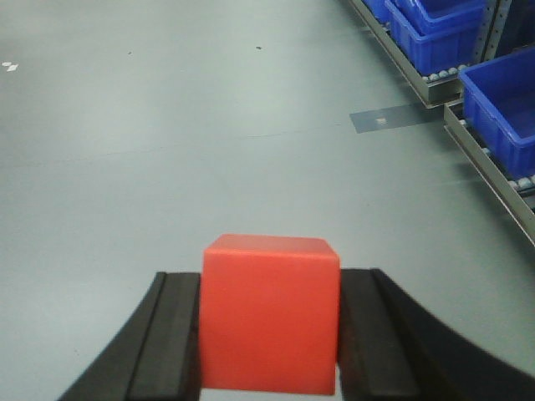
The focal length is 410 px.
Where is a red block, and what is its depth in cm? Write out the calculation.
Pixel: (270, 288)
Edges: (199, 310), (338, 317)
Apparent span = √((338 − 199)² + (317 − 310)²) = 139 px
Actual span ≈ 3.6 cm
Distance = focal length × actual span ÷ apparent span = 410 × 3.6 ÷ 139 = 10.6 cm
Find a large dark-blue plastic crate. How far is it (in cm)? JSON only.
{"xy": [440, 50], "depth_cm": 135.0}
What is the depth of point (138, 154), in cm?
166.1
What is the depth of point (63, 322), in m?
1.230
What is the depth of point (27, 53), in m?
2.780
